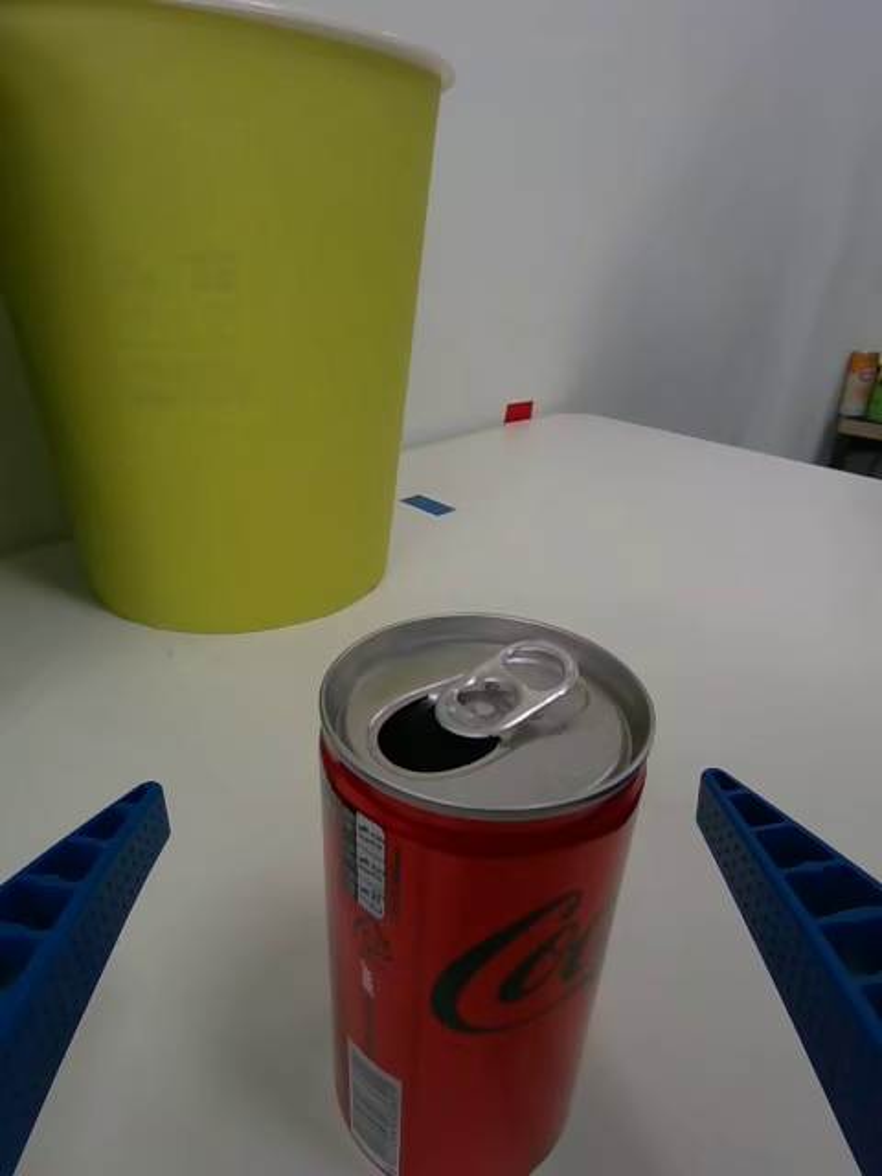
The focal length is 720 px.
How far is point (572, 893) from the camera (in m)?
0.102
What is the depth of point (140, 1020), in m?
0.168
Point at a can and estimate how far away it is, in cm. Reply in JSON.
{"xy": [484, 903], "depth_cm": 9.9}
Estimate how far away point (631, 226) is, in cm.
72.5
